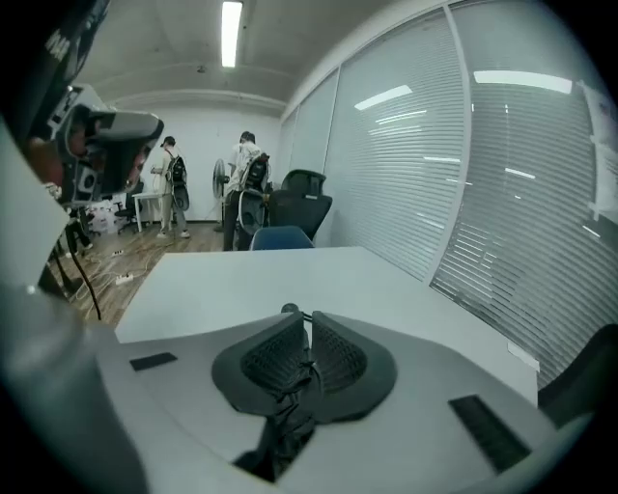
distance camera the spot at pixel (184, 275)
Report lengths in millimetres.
392 mm.
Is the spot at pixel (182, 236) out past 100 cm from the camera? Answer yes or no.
Yes.
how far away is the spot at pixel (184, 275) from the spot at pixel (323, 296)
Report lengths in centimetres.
46.2 cm.
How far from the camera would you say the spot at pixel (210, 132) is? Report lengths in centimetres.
236.2 cm.
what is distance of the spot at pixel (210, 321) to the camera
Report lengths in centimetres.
27.8 cm.
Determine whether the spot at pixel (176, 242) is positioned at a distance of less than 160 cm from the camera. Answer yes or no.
No.
